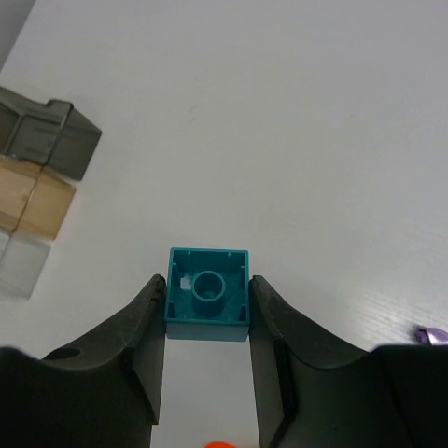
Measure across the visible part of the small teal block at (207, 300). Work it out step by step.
True size ≈ 3.4 cm
Opposite edges: (206, 339), (209, 249)
Apparent size = sqrt((209 - 206)^2 + (339 - 249)^2) = 90 px
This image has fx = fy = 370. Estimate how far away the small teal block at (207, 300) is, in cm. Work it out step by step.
Depth = focal length * true size / apparent size = 370 * 3.4 / 90 = 14.0 cm
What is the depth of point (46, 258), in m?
0.46
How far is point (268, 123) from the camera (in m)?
0.40
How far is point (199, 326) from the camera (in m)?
0.13
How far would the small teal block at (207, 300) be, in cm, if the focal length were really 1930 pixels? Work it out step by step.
Depth = focal length * true size / apparent size = 1930 * 3.4 / 90 = 72.9 cm
